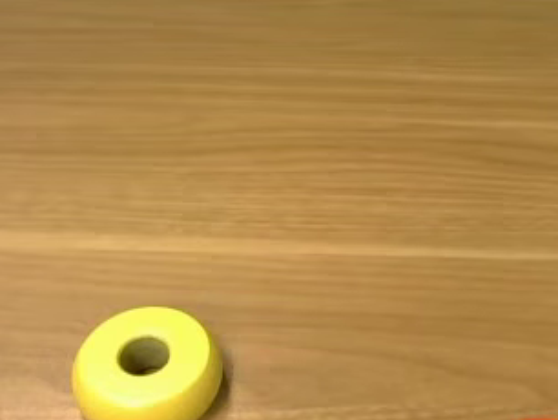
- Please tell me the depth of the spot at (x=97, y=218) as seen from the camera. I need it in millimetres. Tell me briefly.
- From the lens, the spot at (x=97, y=218) is about 328 mm away.
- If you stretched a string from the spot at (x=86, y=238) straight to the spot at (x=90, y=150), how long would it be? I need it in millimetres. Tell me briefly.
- Between the spot at (x=86, y=238) and the spot at (x=90, y=150), the distance is 65 mm.
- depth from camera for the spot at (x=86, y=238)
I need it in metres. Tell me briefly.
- Relative to the camera, the spot at (x=86, y=238) sits at a depth of 0.318 m.
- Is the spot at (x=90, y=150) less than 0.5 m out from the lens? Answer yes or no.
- Yes
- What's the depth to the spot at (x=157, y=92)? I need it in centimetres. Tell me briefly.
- In camera coordinates, the spot at (x=157, y=92) has a depth of 41.1 cm.
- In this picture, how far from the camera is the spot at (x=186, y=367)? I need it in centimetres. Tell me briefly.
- From where the picture was taken, the spot at (x=186, y=367) is about 23.8 cm away.
